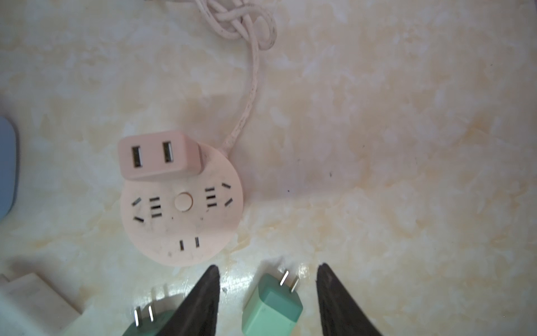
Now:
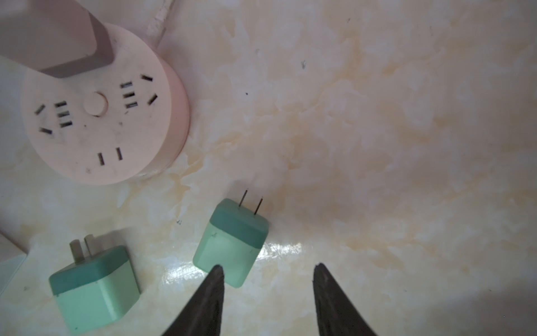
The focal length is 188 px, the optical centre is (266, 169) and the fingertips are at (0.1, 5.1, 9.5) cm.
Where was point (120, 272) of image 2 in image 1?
out of view
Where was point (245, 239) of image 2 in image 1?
[286, 313]
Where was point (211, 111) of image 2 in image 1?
[260, 201]
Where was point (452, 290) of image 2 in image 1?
out of view
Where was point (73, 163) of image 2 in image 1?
[157, 247]
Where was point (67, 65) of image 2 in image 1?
[167, 173]
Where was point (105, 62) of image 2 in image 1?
[195, 172]
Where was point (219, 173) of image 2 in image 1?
[262, 251]
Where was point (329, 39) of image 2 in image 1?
[350, 158]
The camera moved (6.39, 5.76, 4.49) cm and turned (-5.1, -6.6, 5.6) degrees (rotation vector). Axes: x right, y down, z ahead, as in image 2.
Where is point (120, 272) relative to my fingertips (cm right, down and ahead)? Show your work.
Match in image 1: out of view, so can't triangulate
Depth ≈ 14.3 cm
Right of the camera ≈ -11.1 cm
Down from the camera ≈ 7.4 cm
From the fingertips = (right, down, depth) - fingertips = (-11.1, 7.4, 14.3) - (0.1, 5.1, 9.5) = (-11.2, 2.3, 4.8) cm
Is that point where the fingertips would close? no
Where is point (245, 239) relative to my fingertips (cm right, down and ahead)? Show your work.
Match in image 1: (286, 313)
Lens distortion: small
Without the rotation = (286, 313) rotated by (5.1, 6.6, -5.6) degrees = (319, 287)
Shift in x = 319 - 245 = 74 px
Pixels from centre = 319 - 266 = 53 px
Depth = (focal length × move right - pixels from centre × move ahead) / shift = (188 × 6.39 - 53 × 4.49) / 74 = (1201.32 - 237.97) / 74 = 963.35 / 74 = 13.0 cm
Right of the camera ≈ -1.5 cm
Down from the camera ≈ 4.5 cm
From the fingertips = (right, down, depth) - fingertips = (-1.5, 4.5, 13.0) - (0.1, 5.1, 9.5) = (-1.6, -0.6, 3.5) cm
Is that point where the fingertips would close? no
